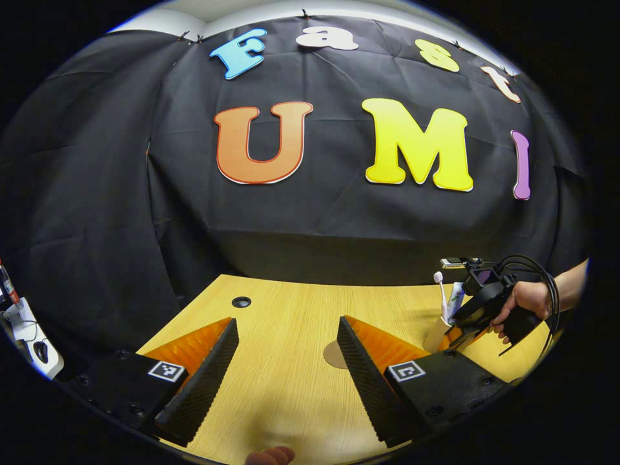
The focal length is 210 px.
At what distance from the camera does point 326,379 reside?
280 millimetres

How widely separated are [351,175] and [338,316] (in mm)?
426

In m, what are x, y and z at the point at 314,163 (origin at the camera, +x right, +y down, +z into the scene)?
(0.016, -0.221, 0.551)

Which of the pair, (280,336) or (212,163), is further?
(212,163)

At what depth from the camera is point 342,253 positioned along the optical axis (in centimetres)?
60.2

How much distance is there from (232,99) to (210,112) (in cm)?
9.3

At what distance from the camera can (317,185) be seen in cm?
56.5

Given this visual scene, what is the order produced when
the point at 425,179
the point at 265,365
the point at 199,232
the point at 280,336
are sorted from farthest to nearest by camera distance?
the point at 199,232, the point at 425,179, the point at 280,336, the point at 265,365

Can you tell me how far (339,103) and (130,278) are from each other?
909mm

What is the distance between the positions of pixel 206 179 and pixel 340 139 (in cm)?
43.8

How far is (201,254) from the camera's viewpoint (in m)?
0.672

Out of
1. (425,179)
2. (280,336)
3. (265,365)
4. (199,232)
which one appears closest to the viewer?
(265,365)

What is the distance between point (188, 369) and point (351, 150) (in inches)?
23.58

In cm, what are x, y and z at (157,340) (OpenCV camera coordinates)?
(-32.5, 26.7, 29.5)

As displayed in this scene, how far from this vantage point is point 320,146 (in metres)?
0.538

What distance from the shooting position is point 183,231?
63.5 centimetres

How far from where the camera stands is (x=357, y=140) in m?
0.519

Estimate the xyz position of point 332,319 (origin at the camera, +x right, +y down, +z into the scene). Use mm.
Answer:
(58, 243, 469)

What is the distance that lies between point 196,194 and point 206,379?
65.2 centimetres

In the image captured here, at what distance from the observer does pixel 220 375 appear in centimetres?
8.6

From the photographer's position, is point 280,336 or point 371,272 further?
point 371,272

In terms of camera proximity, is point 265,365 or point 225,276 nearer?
point 265,365

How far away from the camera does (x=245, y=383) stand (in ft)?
0.837
